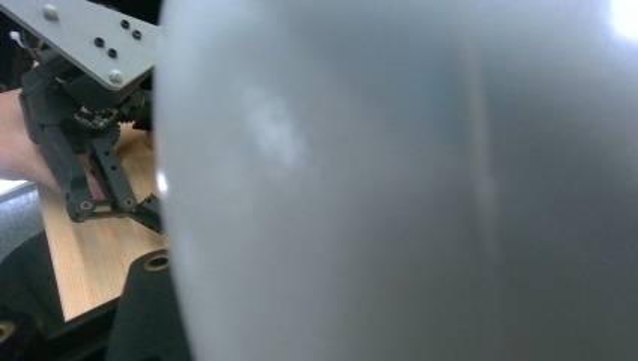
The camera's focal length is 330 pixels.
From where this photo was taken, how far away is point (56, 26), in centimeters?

around 15.4 cm

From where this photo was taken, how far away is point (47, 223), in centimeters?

around 24.0 cm

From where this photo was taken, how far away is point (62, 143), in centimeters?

around 18.5 cm

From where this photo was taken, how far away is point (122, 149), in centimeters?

around 29.6 cm

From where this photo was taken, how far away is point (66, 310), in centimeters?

around 20.7 cm

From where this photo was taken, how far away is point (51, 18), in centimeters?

around 15.4 cm

